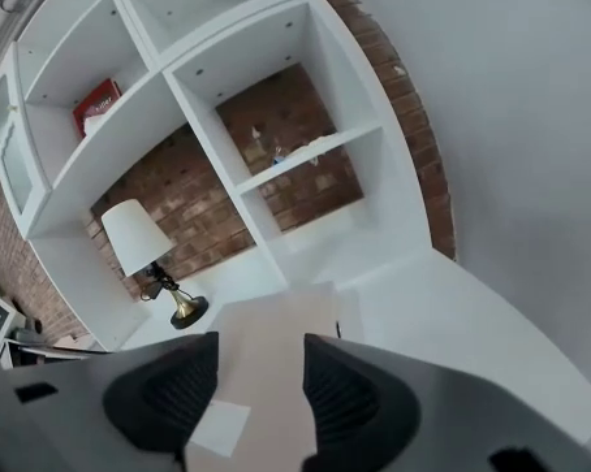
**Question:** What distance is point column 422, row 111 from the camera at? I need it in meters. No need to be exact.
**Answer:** Around 0.56 meters.

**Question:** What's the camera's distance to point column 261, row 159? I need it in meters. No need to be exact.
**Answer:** Depth: 0.58 meters.

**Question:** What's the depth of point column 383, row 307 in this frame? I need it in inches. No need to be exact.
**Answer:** 12 inches.

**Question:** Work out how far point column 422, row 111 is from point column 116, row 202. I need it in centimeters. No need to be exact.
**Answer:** They're about 116 centimeters apart.

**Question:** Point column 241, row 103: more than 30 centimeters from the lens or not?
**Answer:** yes

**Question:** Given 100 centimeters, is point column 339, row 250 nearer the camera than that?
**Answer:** yes

